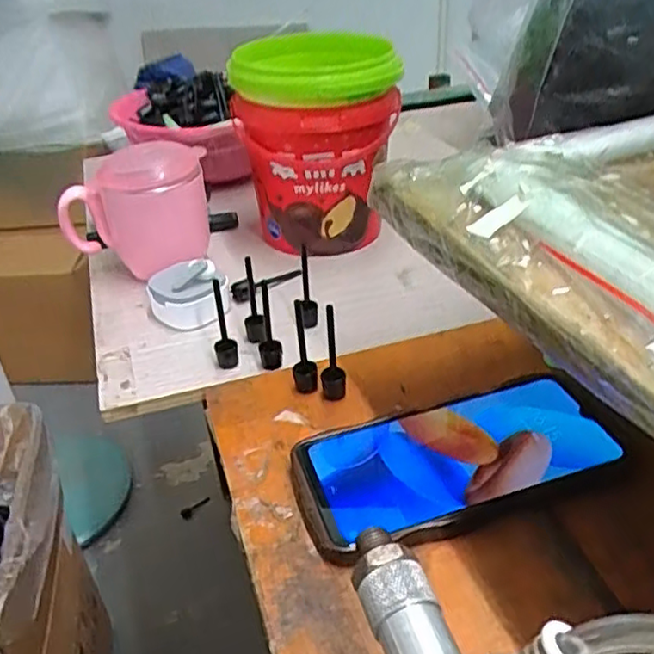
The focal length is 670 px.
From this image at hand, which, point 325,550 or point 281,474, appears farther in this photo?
point 281,474

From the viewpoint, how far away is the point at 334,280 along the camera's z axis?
1.696ft

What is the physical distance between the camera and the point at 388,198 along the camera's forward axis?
1.113 feet

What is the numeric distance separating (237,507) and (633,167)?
259mm

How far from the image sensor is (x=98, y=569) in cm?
115.1

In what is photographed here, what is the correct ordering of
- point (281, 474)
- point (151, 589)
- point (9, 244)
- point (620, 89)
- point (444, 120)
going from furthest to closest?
point (9, 244), point (151, 589), point (444, 120), point (620, 89), point (281, 474)

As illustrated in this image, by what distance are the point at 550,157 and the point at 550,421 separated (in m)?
0.140

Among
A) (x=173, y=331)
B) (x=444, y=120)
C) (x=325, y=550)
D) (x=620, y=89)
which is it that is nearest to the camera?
(x=325, y=550)

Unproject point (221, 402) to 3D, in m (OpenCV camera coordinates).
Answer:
(-0.065, 0.047, 0.412)

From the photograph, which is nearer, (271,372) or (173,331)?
(271,372)

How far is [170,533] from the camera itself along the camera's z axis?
3.971 ft

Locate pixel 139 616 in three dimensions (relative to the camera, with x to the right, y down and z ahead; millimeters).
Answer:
(-304, 470, 1081)

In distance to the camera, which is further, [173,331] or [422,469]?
[173,331]

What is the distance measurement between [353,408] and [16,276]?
1.249 meters

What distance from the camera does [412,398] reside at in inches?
16.11

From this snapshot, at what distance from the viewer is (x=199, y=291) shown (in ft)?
1.550

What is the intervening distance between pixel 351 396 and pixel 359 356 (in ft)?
0.151

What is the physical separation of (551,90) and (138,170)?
0.296m

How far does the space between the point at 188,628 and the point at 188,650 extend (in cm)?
3.5

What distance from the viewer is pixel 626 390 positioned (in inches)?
7.89

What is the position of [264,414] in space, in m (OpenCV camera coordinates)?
(-0.037, 0.052, 0.395)

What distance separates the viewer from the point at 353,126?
49.7 centimetres

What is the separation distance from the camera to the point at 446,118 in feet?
2.649
